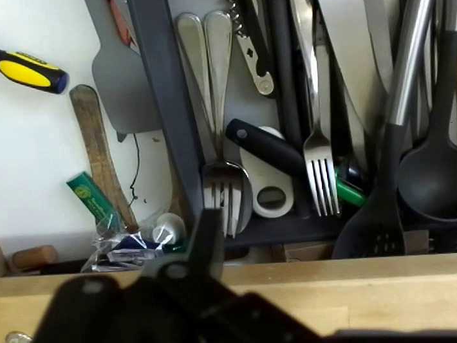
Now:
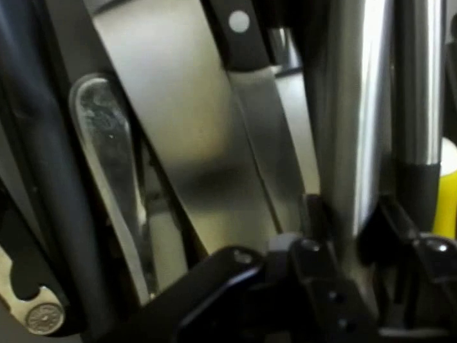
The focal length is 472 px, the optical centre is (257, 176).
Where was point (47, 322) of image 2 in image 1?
[266, 89]
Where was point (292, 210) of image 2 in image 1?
[383, 50]
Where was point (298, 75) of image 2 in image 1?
out of view
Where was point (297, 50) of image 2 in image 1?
out of view
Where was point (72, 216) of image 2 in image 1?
[283, 41]
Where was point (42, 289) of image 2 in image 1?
[267, 73]
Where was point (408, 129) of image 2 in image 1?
[446, 13]
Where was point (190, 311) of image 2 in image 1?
on the gripper
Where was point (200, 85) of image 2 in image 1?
out of view
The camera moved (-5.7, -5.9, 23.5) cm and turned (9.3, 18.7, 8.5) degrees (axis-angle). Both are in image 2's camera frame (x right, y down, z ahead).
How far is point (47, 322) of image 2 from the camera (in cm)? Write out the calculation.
In image 1: (266, 89)
Lens distortion: small
Without the rotation = (266, 89) rotated by (-9.3, -18.7, -8.5) degrees = (101, 176)
Parallax in y = 176 - 322 = -146 px
Pixels from centre = 176 - 176 = 0 px
Depth = (focal length × move down - pixels from centre × move ahead) / parallax = (472 × (-5.9) - 0 × 23.5) / (-146) = (-2784.8 - 0) / (-146) = -2784.8 / (-146) = 19.1 cm
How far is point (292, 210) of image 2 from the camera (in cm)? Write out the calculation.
In image 1: (383, 50)
Lens distortion: small
Without the rotation = (383, 50) rotated by (-9.3, -18.7, -8.5) degrees = (212, 127)
Parallax in y = 127 - 210 = -83 px
Pixels from centre = 127 - 176 = -49 px
Depth = (focal length × move down - pixels from centre × move ahead) / parallax = (472 × (-5.9) - (-49) × 23.5) / (-83) = (-2784.8 - (-1151.5)) / (-83) = -1633.3 / (-83) = 19.7 cm
